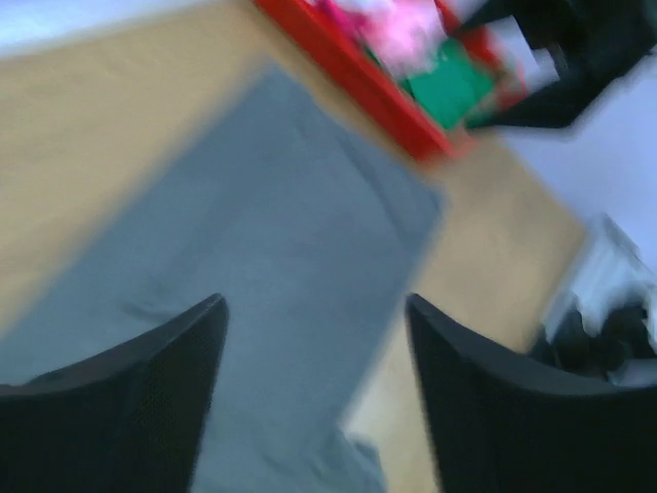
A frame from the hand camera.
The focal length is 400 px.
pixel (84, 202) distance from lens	420 millimeters.
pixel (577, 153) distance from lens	712 millimeters.
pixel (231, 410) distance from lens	394 millimeters.
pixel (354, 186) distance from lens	565 millimeters.
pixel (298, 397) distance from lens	424 millimeters.
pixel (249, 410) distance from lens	401 millimeters.
